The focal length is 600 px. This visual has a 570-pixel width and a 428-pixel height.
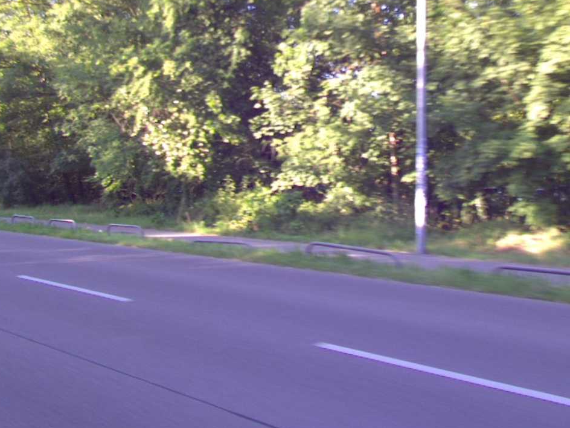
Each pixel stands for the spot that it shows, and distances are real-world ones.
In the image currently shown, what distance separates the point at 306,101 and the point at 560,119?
8205 mm

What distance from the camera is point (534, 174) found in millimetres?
12380

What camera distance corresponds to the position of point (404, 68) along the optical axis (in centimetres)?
1786

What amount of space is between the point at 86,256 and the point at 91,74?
41.8 ft

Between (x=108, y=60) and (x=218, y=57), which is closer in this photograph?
(x=218, y=57)

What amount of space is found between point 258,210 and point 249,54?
5.37 m

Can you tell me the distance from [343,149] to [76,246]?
27.5 feet

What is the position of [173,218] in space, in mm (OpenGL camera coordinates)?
(-3713, -122, -20561)

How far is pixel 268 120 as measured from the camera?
22.0 meters

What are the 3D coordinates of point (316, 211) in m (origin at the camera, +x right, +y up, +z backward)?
(0.98, 0.09, -18.60)

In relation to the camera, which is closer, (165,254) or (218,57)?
(165,254)

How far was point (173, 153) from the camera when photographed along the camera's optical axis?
19008 mm

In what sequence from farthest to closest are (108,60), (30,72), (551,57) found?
1. (30,72)
2. (108,60)
3. (551,57)

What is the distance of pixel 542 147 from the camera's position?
11.4m

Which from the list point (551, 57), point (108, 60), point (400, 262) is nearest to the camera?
point (400, 262)

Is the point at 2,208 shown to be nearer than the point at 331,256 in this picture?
No

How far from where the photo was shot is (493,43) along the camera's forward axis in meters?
12.1

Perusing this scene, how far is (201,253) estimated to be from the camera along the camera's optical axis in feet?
37.9

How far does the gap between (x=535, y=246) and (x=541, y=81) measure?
3.66 meters

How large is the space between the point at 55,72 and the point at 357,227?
1603cm

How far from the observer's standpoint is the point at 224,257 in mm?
11089

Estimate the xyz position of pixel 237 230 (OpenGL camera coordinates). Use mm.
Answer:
(-1379, -447, -18067)

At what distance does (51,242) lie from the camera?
14416mm
